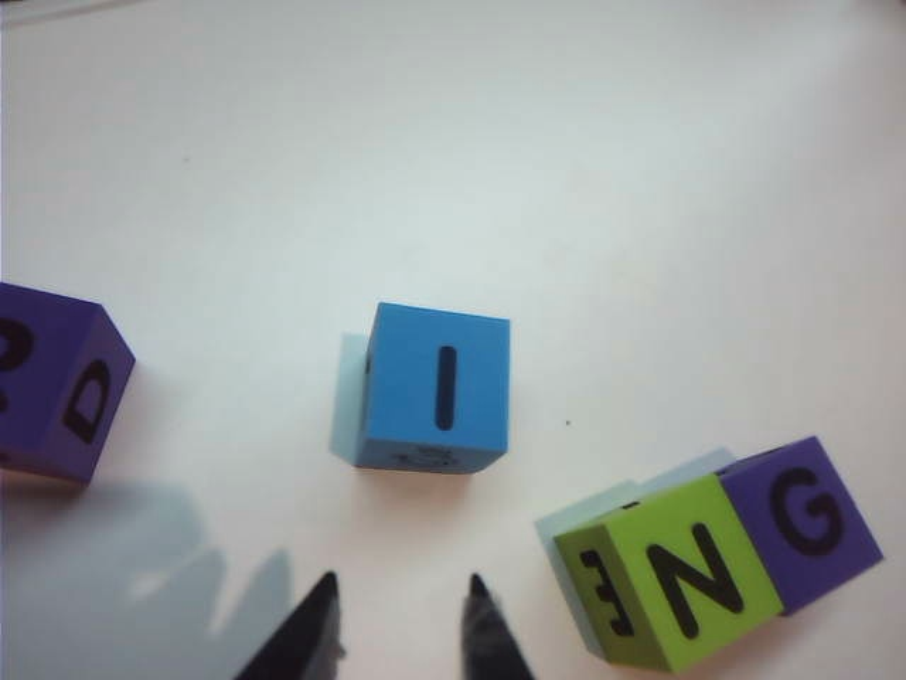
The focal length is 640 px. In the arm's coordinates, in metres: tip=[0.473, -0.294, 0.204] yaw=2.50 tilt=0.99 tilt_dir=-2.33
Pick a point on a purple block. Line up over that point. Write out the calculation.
Purple block: pixel (67, 361)
Spot straight below the gripper: (359, 640)
Error right in the picture ~ -0.097 m
Error up in the picture ~ 0.073 m
Picture right, in the arm's axes = (cos(yaw), sin(yaw)) = (cos(2.50), sin(2.50)) = (-0.801, 0.598)
Picture up, in the arm's axes = (-sin(yaw), cos(yaw)) = (-0.598, -0.801)
Move = error right * picture right + error up * picture up = -0.097 * (-0.801, 0.598) + 0.073 * (-0.598, -0.801) = (0.034, -0.116) m
Target = tip + move = (0.473, -0.294) + (0.034, -0.116) = (0.507, -0.410) m
Length of the move = sqrt(0.034**2 + (-0.116)**2) = 0.121 m
Lined up before moving (within 0.02 m)? 0.121 >= 0.02, so no
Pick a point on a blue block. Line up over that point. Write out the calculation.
Blue block: pixel (435, 414)
Spot straight below the gripper: (359, 640)
Error right in the picture ~ 0.018 m
Error up in the picture ~ 0.068 m
Picture right, in the arm's axes = (cos(yaw), sin(yaw)) = (cos(2.50), sin(2.50)) = (-0.801, 0.598)
Picture up, in the arm's axes = (-sin(yaw), cos(yaw)) = (-0.598, -0.801)
Move = error right * picture right + error up * picture up = 0.018 * (-0.801, 0.598) + 0.068 * (-0.598, -0.801) = (-0.055, -0.044) m
Target = tip + move = (0.473, -0.294) + (-0.055, -0.044) = (0.418, -0.338) m
Length of the move = sqrt((-0.055)**2 + (-0.044)**2) = 0.070 m
Lined up before moving (within 0.02 m)? 0.070 >= 0.02, so no
